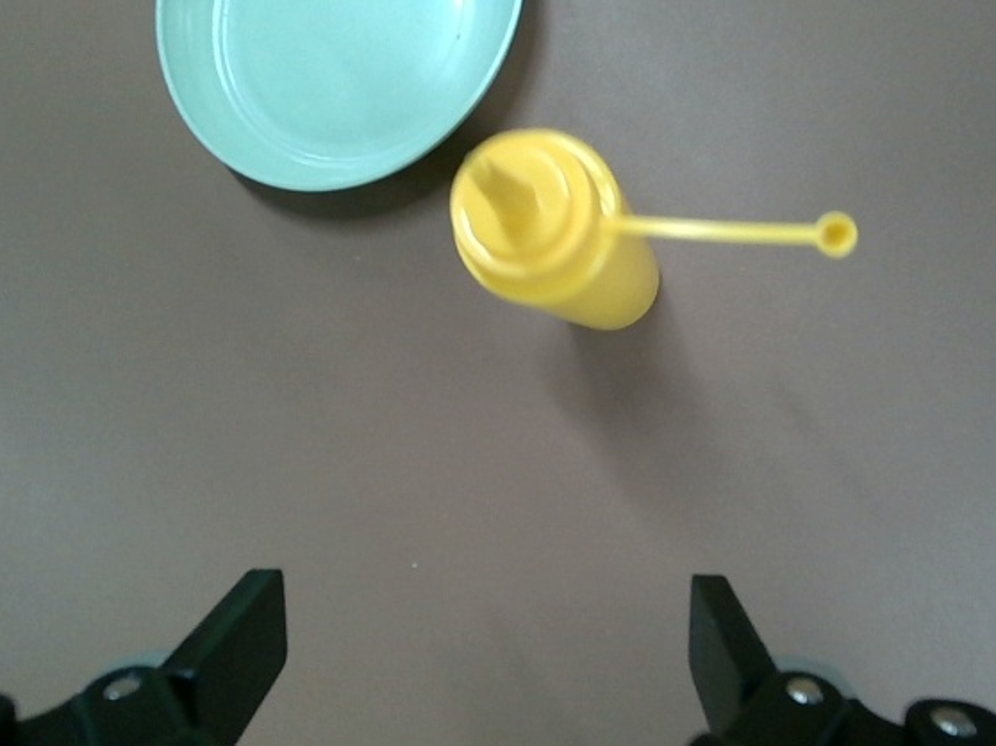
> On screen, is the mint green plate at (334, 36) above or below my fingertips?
Above.
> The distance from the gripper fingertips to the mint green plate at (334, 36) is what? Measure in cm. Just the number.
30.4
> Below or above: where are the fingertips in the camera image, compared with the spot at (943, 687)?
Above.
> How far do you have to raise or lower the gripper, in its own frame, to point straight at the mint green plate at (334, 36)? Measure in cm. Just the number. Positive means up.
19.2
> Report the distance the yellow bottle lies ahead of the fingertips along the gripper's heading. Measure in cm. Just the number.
2.2
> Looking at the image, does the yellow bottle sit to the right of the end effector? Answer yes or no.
Yes.
